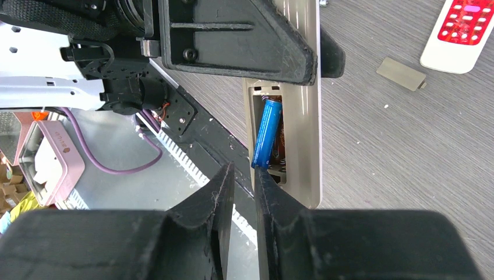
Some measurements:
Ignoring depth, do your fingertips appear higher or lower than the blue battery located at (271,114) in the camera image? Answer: lower
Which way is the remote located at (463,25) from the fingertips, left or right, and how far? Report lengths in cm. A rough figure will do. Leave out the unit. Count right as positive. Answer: +25
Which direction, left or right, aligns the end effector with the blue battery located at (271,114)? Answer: right
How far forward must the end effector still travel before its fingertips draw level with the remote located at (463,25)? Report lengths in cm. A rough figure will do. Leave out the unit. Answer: 20
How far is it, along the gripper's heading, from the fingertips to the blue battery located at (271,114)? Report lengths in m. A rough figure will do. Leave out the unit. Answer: 0.02
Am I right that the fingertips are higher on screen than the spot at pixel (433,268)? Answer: yes
